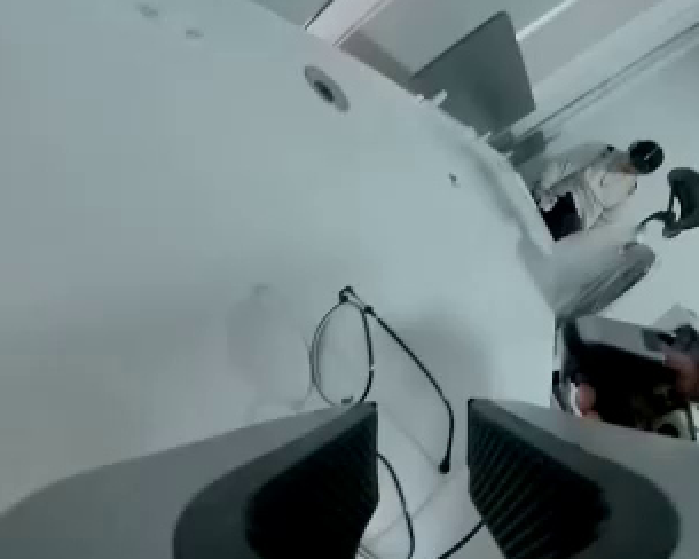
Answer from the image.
1. How far back from the lens is the spot at (484,271)?
[A] 457 mm
[B] 293 mm
[C] 712 mm
A
2. Estimate the camera's range to the spot at (177,127).
[A] 183 mm
[B] 324 mm
[C] 572 mm
A
3. In this picture, how far from the camera is the spot at (548,67)?
[A] 876 mm
[B] 1604 mm
[C] 479 mm
A
4. Order the spot at (395,241) and the spot at (514,312) by distance to the camera: which is closest?
[A] the spot at (514,312)
[B] the spot at (395,241)
B
5. So how far away from us is the spot at (271,117) in this picture?
[A] 370 mm
[B] 172 mm
[C] 542 mm
[D] 253 mm
D
